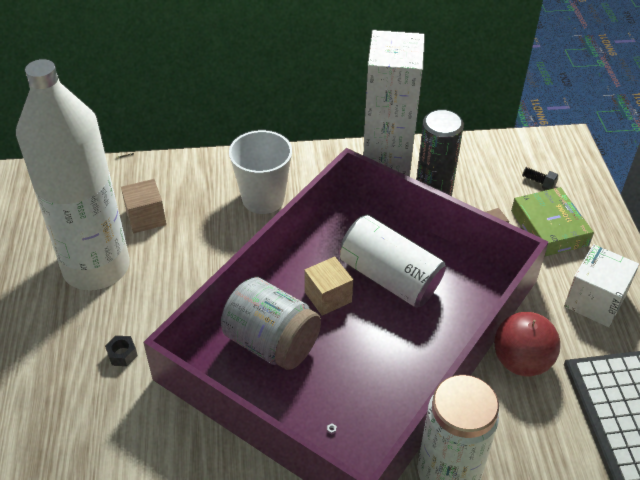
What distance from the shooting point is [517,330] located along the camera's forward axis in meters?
0.966

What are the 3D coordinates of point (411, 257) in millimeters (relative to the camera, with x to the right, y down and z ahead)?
(111, 21, 1033)

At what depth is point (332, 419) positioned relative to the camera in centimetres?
95.8

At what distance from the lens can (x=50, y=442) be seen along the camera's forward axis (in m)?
0.940

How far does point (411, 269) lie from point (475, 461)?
266mm

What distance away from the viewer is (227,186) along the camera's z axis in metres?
1.218

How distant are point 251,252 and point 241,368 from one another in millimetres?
143

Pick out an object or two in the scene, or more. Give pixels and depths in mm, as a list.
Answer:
- box (601,285): 1020 mm
- nut (120,344): 1021 mm

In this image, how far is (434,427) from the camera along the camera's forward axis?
2.686 ft

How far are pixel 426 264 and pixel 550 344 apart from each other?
0.563ft

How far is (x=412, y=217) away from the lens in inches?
45.66

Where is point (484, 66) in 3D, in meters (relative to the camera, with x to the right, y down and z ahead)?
(0.307, -0.324, 1.591)

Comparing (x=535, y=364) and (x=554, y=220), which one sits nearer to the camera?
(x=535, y=364)

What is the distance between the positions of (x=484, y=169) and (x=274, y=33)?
0.479 metres

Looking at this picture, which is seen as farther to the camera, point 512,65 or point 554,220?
point 512,65

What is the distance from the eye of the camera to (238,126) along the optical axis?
163.6 cm

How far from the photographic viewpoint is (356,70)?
1.568 meters

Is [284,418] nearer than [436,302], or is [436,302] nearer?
[284,418]
